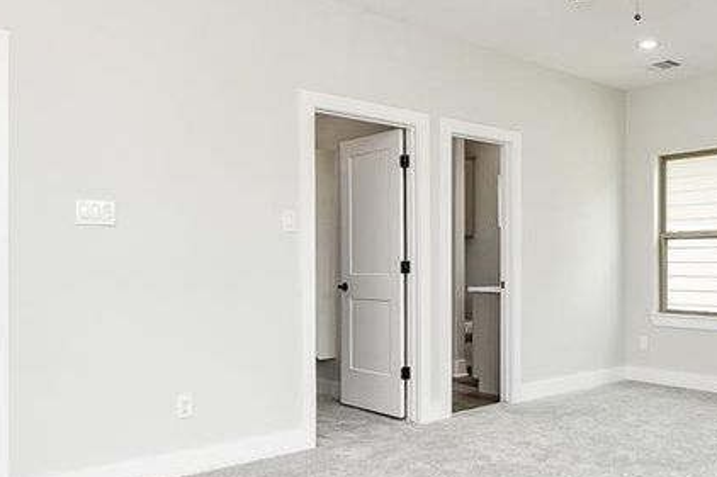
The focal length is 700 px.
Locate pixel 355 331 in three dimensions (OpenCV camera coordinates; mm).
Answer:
(18, 716, 5438)

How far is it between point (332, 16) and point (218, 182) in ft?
4.26

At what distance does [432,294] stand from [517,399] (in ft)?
3.99

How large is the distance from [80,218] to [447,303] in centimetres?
238

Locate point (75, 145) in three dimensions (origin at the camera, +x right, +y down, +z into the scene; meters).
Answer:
(-1.29, -0.44, 3.67)

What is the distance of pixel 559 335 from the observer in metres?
5.69

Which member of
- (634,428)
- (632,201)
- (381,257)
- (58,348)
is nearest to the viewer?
(58,348)

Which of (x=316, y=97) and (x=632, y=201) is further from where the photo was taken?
(x=632, y=201)

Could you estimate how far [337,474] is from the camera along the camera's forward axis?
12.2 ft

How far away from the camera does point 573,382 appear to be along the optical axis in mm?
5735

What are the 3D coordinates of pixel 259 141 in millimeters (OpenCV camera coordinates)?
(-524, -548, 4181)

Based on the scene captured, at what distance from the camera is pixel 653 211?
6014 mm

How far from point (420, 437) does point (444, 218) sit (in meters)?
1.51

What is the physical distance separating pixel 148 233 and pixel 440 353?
2.13m

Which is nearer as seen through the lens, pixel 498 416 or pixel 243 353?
pixel 243 353

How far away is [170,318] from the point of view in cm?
389

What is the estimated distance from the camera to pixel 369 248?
208 inches

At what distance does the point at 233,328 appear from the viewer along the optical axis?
408cm

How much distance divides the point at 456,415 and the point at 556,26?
2.85 metres

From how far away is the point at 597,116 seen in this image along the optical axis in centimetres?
605

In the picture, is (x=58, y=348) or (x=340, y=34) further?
(x=340, y=34)

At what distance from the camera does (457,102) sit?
5080 millimetres

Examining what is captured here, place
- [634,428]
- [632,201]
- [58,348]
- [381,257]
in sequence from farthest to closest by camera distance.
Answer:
[632,201] → [381,257] → [634,428] → [58,348]
